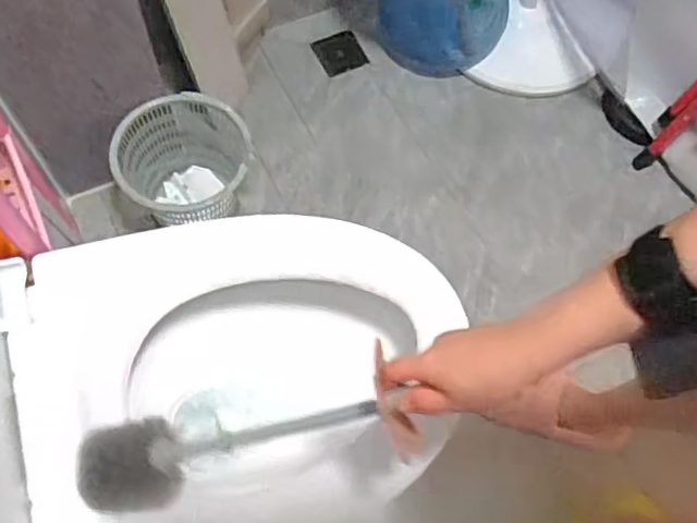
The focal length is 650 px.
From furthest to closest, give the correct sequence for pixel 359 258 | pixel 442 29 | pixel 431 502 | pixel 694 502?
pixel 442 29
pixel 431 502
pixel 694 502
pixel 359 258

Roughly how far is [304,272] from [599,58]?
2.985 ft

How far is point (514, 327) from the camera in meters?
0.457

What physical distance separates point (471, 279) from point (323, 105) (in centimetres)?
49.2

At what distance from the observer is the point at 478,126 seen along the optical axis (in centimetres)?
138.6

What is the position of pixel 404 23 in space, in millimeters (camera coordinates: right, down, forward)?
(113, -482, 1312)

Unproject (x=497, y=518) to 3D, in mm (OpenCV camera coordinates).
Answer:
(250, 431, 1092)

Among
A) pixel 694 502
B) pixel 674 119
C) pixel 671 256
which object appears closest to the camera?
pixel 671 256

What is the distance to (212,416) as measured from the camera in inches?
34.81

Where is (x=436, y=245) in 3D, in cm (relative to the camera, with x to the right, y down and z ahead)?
(16.6, -3.0, 122.8)

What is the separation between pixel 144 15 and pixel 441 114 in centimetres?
66.4

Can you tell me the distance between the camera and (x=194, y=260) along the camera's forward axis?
739mm

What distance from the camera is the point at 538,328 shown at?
44.0cm

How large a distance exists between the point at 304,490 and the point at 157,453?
15.8cm

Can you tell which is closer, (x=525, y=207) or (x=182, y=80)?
(x=182, y=80)

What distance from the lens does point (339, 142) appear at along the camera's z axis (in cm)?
137.5

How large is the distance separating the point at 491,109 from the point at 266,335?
2.578 ft

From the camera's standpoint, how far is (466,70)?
1408mm

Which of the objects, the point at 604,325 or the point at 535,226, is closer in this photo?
the point at 604,325

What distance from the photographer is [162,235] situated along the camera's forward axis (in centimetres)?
73.0

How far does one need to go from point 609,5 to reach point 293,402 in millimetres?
958

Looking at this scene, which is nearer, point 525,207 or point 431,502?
point 431,502

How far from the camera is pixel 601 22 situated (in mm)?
1283
